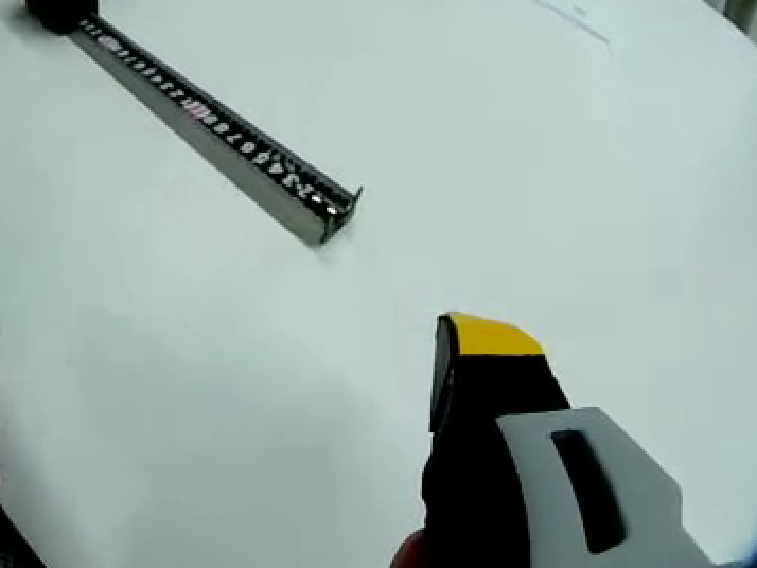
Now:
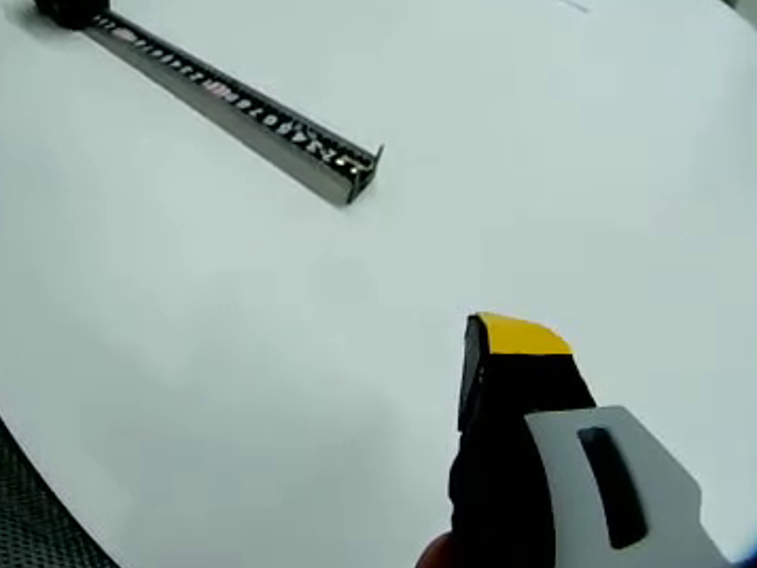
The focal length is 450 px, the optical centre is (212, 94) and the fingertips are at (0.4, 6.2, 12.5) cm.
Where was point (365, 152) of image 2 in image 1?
[344, 190]
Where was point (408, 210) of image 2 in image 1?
[384, 254]
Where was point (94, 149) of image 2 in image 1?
[67, 166]
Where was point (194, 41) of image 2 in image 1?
[179, 53]
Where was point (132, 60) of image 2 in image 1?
[115, 71]
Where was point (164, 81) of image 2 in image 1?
[144, 97]
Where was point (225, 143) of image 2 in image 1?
[202, 168]
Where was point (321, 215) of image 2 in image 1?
[294, 253]
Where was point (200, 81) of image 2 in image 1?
[180, 99]
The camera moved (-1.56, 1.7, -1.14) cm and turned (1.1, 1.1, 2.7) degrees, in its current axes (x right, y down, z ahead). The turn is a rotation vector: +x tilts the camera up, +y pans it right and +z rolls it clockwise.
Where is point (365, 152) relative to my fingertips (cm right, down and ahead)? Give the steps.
Same point in image 1: (344, 190)
Lens distortion: small
Corrected for the turn = (344, 190) rotated by (-1.1, -1.1, -2.7) degrees = (340, 192)
Parallax in y = 192 - 152 = 40 px
Pixels from centre = 192 - 94 = 98 px
Depth = (focal length * move down - pixels from centre * move ahead) / parallax = (450 * 1.7 - 98 * (-1.14)) / 40 = (765 - (-111.72)) / 40 = 876.72 / 40 = 21.9 cm
Right of the camera ≈ 7.8 cm
Down from the camera ≈ 3.0 cm
From the fingertips = (right, down, depth) - fingertips = (7.8, 3.0, 21.9) - (0.4, 6.2, 12.5) = (7.4, -3.2, 9.4) cm
Between the fingers? no
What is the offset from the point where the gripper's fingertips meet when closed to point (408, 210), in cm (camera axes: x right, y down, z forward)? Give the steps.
Same point in image 1: (384, 254)
Lens distortion: too large to triangulate
Depth ≈ 19.4 cm
Right of the camera ≈ 9.3 cm
Down from the camera ≈ 5.5 cm
From the fingertips = (right, down, depth) - fingertips = (9.3, 5.5, 19.4) - (0.4, 6.2, 12.5) = (8.9, -0.7, 6.9) cm
Between the fingers? no
